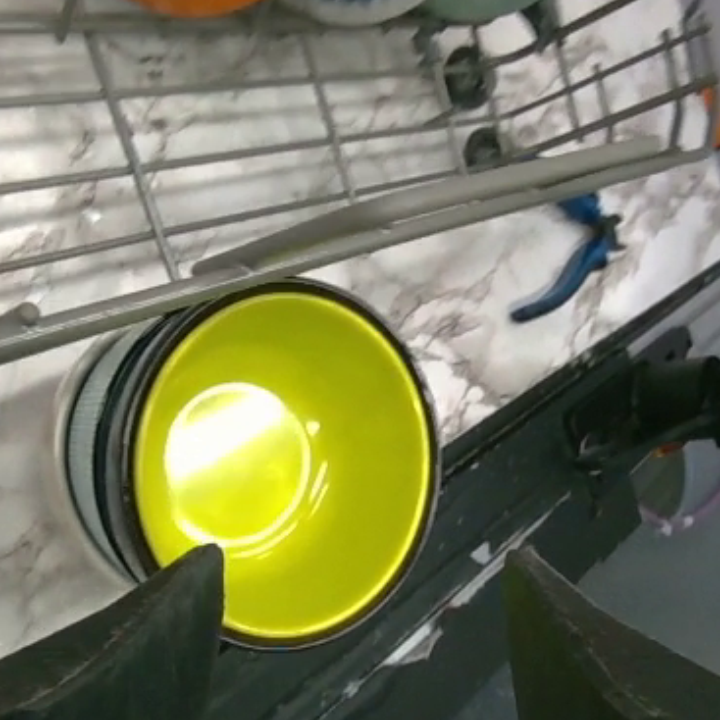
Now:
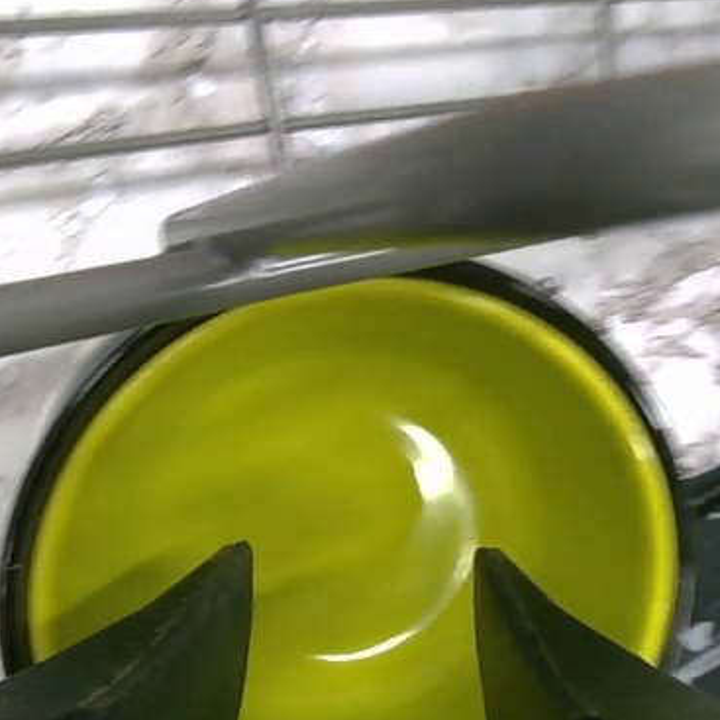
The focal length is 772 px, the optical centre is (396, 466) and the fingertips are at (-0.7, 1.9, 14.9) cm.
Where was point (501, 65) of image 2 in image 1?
[276, 185]
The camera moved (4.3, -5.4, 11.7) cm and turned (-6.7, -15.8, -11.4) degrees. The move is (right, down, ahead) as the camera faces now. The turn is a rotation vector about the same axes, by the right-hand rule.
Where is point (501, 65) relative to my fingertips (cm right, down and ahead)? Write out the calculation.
In image 1: (276, 185)
Lens distortion: small
Corrected for the turn = (276, 185) rotated by (6.7, 15.8, 11.4) degrees = (559, 78)
Disparity in x = 559 - 501 = 58 px
Pixels from centre = 559 - 396 = 163 px
Depth = (focal length * move right - pixels from centre * move ahead) / disparity = (772 * 4.3 - 163 * 11.7) / 58 = (3319.6 - 1907.1) / 58 = 1412.5 / 58 = 24.4 cm
Right of the camera ~ 3.3 cm
Down from the camera ~ -12.9 cm
Offset = (right, down, depth) - fingertips = (3.3, -12.9, 24.4) - (-0.7, 1.9, 14.9) = (4.0, -14.8, 9.5) cm
Between the fingers? no
